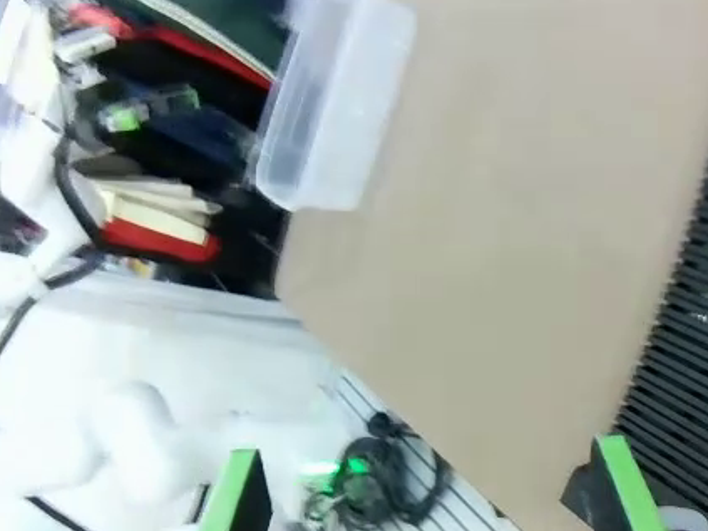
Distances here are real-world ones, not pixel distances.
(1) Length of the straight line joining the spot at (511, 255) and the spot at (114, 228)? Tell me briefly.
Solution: Straight line: 69 inches.
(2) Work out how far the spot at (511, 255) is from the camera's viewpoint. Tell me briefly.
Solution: Maybe 22 inches.
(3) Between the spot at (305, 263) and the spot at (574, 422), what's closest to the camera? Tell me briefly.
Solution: the spot at (574, 422)
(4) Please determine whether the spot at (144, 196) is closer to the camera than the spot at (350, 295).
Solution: nope
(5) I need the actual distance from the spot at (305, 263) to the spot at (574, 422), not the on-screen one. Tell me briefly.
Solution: Just about 23 inches.
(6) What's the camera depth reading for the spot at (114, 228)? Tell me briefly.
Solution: Depth: 78 inches.
